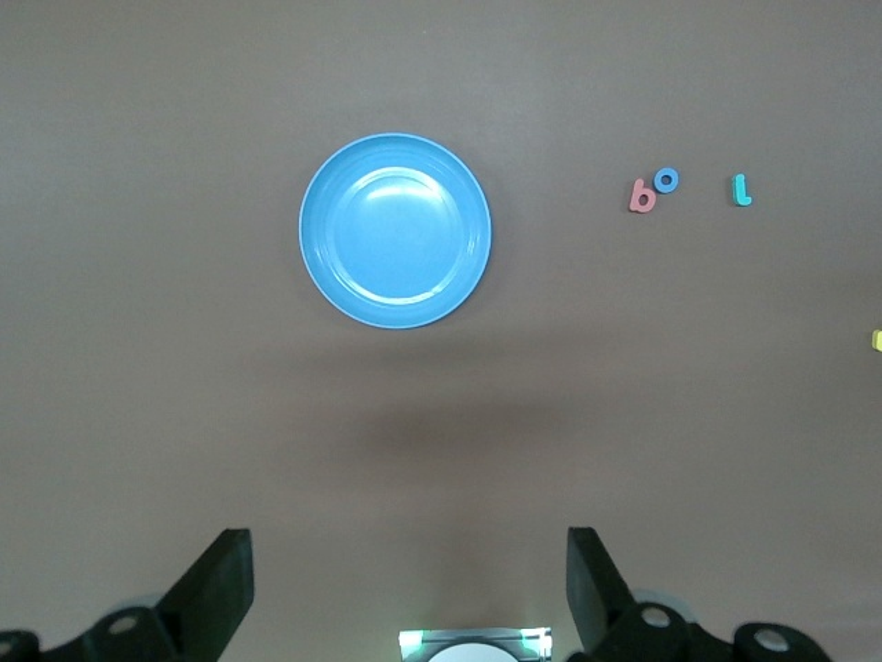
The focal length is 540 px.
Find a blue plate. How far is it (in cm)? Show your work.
Location: (396, 229)
Endpoints: (395, 133), (395, 328)
Span in the image = 328 - 133 = 195 px
Physical span: about 19.9 cm
Distance = focal length * physical span / span in the image = 540 * 19.9 / 195 = 55.1 cm
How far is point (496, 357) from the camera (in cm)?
59.9
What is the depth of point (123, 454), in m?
0.631
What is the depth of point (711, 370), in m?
0.599
